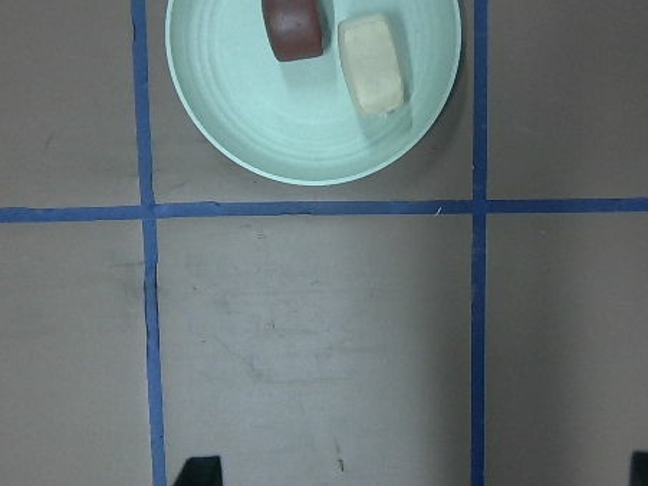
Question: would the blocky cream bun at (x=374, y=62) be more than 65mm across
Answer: nope

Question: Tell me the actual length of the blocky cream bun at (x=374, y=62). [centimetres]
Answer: 6cm

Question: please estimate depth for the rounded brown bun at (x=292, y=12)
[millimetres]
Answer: 430mm

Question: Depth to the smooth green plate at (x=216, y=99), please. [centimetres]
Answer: 47cm

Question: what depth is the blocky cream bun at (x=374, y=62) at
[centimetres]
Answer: 43cm

